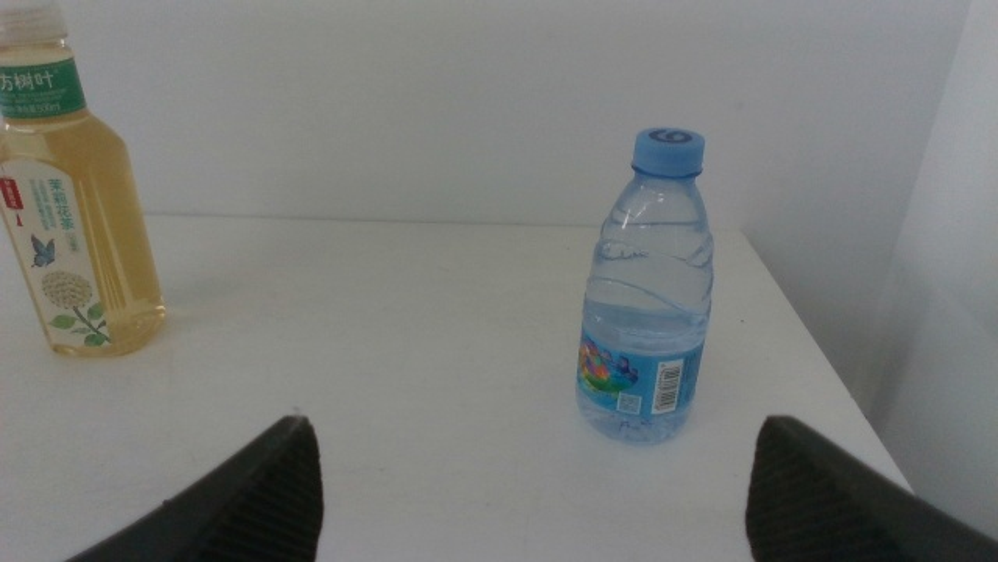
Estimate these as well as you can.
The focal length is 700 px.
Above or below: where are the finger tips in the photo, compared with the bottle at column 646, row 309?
below
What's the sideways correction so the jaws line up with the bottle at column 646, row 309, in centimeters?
6.5 cm right
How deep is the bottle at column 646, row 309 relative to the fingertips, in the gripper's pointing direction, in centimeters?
approx. 21.6 cm
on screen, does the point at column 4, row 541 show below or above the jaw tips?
below
